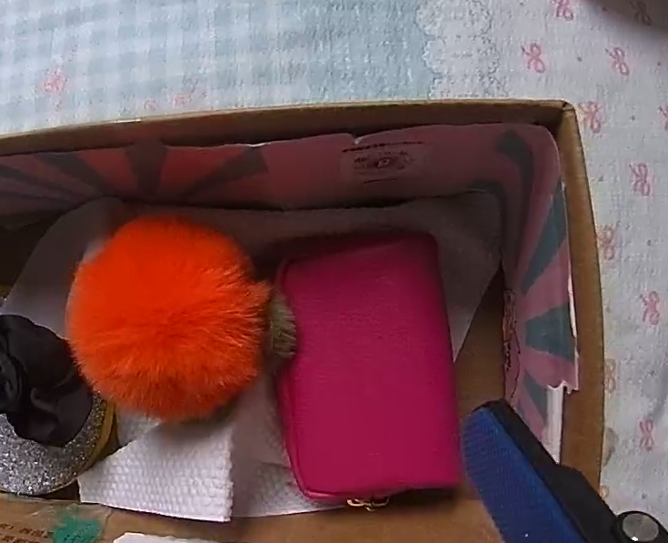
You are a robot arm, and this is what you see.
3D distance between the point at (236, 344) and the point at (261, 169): 59 mm
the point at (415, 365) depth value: 204 mm
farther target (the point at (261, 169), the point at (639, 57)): The point at (639, 57)
